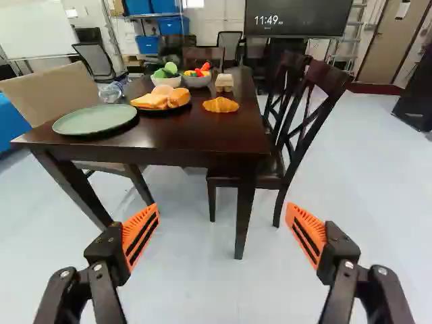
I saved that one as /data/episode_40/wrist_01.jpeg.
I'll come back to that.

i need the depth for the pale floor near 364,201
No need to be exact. 116 centimetres
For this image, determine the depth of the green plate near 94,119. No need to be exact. 58 centimetres
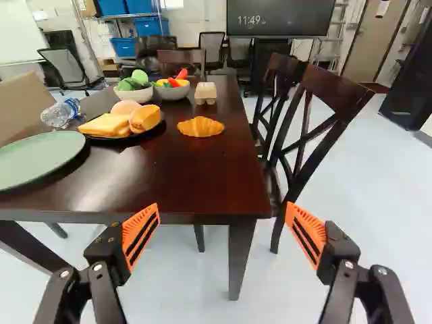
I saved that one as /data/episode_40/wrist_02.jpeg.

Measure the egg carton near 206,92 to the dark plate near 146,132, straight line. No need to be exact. 32 centimetres
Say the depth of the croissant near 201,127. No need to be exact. 48 centimetres
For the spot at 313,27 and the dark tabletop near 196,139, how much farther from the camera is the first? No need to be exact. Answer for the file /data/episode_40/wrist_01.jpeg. 223 centimetres
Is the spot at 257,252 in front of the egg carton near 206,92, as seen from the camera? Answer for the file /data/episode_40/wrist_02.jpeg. nope
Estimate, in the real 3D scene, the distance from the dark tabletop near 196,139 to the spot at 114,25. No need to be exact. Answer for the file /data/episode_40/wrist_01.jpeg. 441 centimetres
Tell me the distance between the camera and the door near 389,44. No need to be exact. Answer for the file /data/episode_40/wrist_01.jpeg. 343 centimetres
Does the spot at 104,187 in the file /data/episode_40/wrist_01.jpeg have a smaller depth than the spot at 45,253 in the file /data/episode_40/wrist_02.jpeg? nope
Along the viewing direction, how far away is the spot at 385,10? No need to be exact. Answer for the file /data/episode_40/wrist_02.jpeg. 316 centimetres
